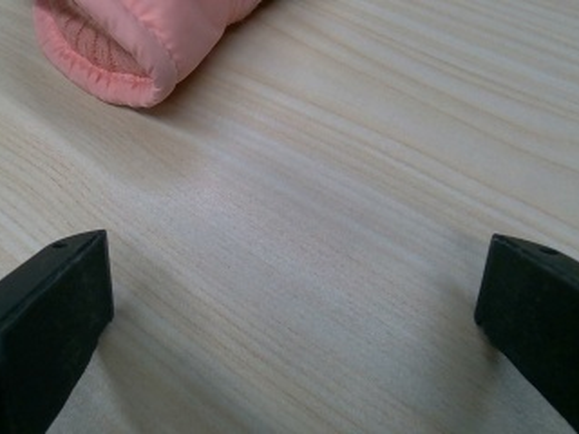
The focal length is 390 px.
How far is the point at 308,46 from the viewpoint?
0.14 m

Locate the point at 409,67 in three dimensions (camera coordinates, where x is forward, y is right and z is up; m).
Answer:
(0.142, 0.042, 0.052)

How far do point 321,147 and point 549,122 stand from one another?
0.07m

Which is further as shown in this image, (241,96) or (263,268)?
(241,96)

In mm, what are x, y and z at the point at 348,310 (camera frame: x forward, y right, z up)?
(101, 15, -24)

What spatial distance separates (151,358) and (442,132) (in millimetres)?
108

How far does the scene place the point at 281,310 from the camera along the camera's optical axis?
9.9 centimetres

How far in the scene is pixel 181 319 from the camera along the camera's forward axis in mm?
96

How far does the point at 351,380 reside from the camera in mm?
93

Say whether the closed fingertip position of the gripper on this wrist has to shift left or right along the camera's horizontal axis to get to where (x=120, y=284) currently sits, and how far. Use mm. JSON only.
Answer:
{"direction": "left", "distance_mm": 43}

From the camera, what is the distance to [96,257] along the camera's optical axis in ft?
0.23

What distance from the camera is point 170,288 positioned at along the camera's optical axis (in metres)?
0.10

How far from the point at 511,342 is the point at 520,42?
0.12 meters

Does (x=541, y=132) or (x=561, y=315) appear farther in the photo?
(x=541, y=132)

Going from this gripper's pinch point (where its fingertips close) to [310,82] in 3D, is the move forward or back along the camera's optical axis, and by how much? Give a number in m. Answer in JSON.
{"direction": "forward", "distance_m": 0.023}

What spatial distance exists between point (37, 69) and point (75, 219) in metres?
0.07

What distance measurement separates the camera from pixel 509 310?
8.0 cm

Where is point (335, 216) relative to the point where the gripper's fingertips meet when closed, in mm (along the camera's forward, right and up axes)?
(0, 14, 7)

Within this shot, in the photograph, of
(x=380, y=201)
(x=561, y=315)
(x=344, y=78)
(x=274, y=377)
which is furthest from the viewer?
(x=344, y=78)

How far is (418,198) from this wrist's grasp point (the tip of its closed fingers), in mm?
41

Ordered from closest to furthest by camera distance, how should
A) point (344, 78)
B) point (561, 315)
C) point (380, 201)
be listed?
point (561, 315)
point (380, 201)
point (344, 78)

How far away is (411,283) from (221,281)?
0.162 ft

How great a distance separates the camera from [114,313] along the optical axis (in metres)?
0.10

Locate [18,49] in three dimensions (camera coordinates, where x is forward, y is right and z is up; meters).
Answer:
(0.134, -0.098, 0.061)

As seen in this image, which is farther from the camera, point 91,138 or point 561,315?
point 91,138

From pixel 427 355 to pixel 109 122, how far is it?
0.11m

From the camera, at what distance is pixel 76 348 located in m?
0.07
